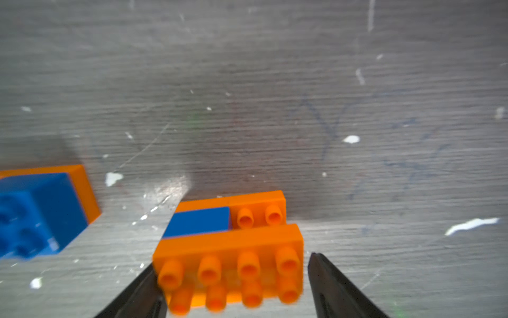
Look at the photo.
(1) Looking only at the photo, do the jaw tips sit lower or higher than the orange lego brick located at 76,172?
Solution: Lower.
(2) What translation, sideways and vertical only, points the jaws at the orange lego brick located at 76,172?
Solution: Left 0.091 metres / up 0.040 metres.
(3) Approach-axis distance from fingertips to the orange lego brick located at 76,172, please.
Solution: About 0.018 metres.
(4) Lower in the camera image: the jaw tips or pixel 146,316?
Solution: Pixel 146,316.
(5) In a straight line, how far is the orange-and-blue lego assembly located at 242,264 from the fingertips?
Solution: About 0.028 metres.
